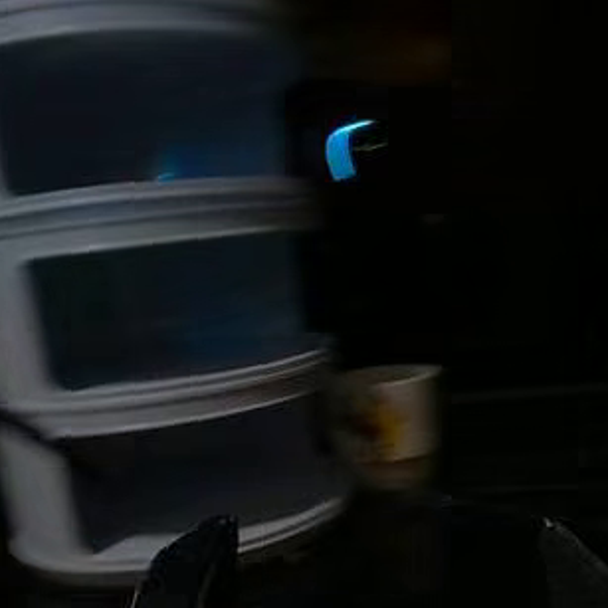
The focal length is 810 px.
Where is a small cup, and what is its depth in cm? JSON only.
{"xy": [385, 405], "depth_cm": 57.5}
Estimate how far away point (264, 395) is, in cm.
47.6
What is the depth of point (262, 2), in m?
0.478
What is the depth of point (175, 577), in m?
0.089
